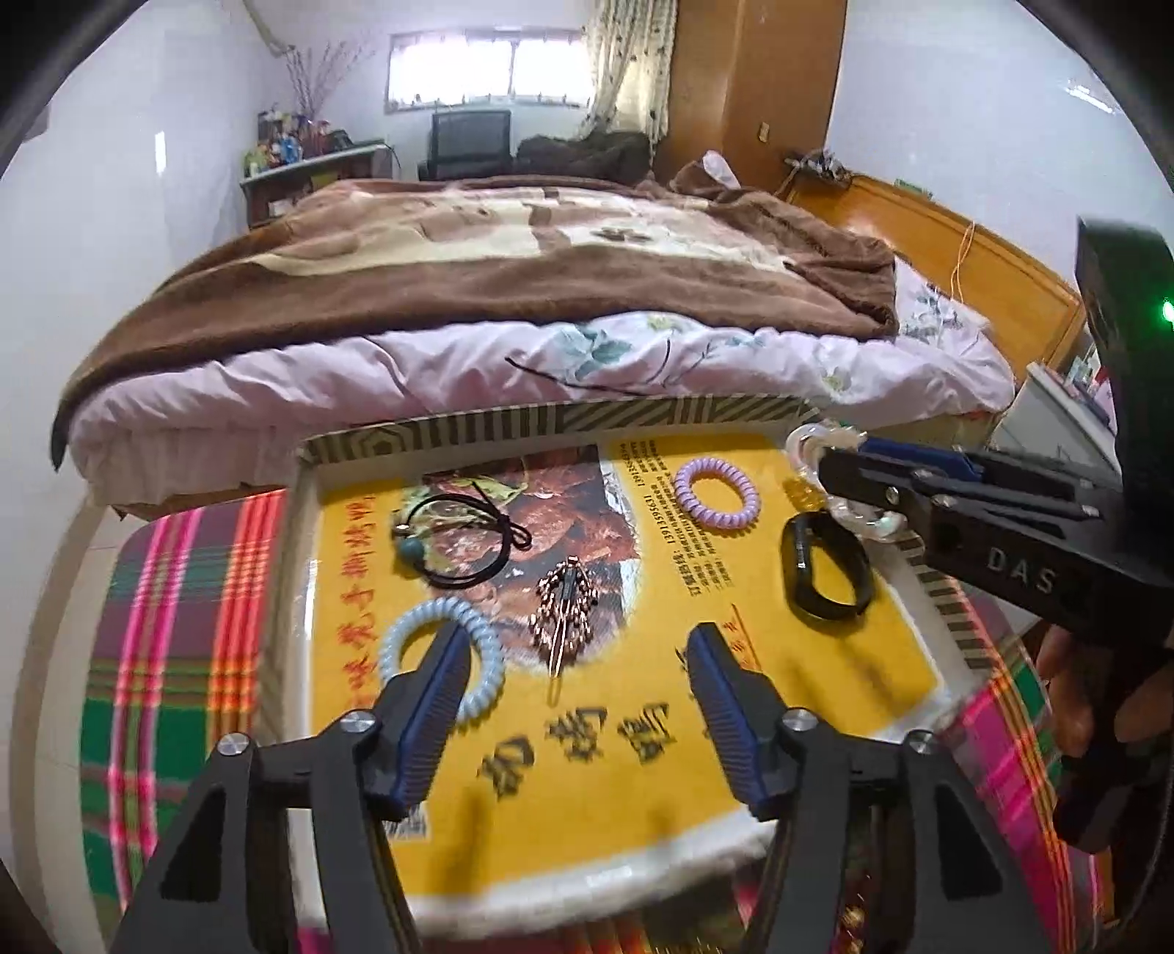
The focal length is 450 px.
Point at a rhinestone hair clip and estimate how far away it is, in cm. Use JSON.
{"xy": [563, 602], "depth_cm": 19.9}
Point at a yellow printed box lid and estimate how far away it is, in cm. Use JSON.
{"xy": [617, 800], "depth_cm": 14.4}
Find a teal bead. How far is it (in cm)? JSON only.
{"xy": [411, 550], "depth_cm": 19.9}
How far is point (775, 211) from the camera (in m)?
1.19
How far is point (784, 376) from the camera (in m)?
0.53
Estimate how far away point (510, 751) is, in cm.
15.3
